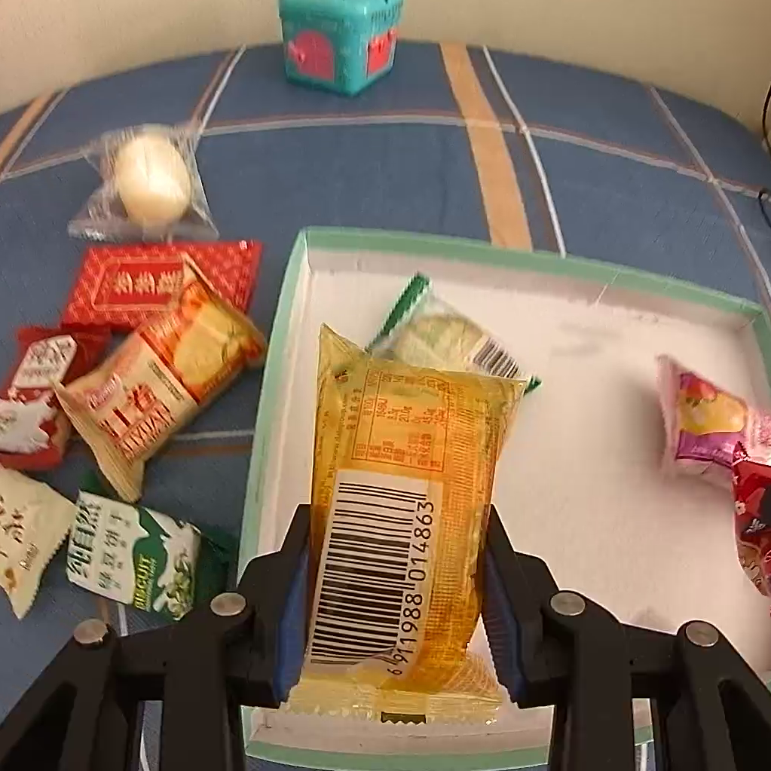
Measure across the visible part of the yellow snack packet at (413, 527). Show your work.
Physical size ≈ 3.9 cm
Edge pixels: (312, 518), (483, 534)
Size in the image = √((483 − 312)² + (534 − 518)²) = 172 px
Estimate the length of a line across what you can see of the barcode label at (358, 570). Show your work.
Physical size ≈ 2.4 cm
Edge pixels: (320, 567), (429, 578)
Size in the image = √((429 − 320)² + (578 − 567)²) = 110 px
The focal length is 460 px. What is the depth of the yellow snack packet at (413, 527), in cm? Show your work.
Depth = focal length × physical size / size in the image = 460 × 3.9 / 172 = 10.4 cm
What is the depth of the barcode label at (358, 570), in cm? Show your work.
Depth = focal length × physical size / size in the image = 460 × 2.4 / 110 = 10.0 cm
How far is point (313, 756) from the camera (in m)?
0.134
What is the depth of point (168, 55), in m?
0.345
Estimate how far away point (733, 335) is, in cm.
24.8
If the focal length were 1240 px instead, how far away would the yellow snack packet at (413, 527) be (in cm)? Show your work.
Depth = focal length × physical size / size in the image = 1240 × 3.9 / 172 = 28.1 cm
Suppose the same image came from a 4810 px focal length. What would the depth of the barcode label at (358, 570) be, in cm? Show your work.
Depth = focal length × physical size / size in the image = 4810 × 2.4 / 110 = 104.9 cm
